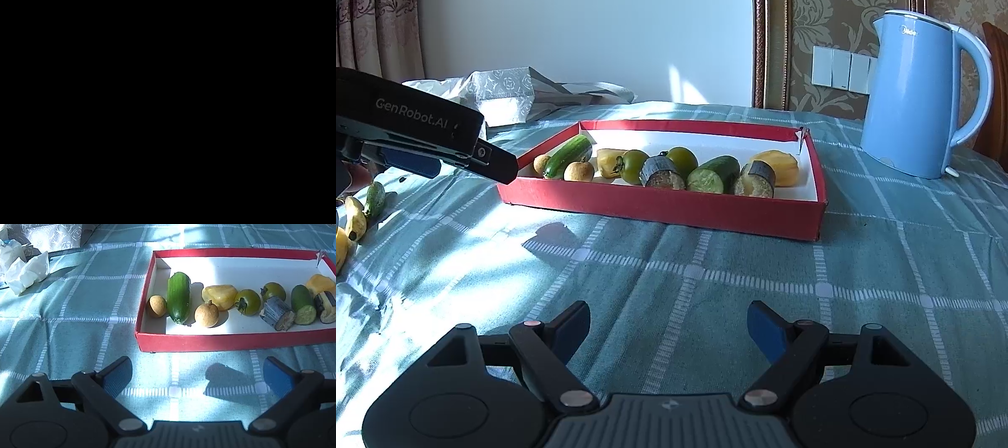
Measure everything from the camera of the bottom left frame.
Does the whole cucumber seen at 178,297 surpass 1.8 cm in width? Reply YES or NO.
YES.
Based on this photo, what's the distance between the whole cucumber seen at 178,297 and the red tray seen at 250,343? Answer in a sentence.
I get 10.5 cm.
What depth does the camera see the whole cucumber seen at 178,297 at? Answer in a sentence.
I'd estimate 28.3 cm.
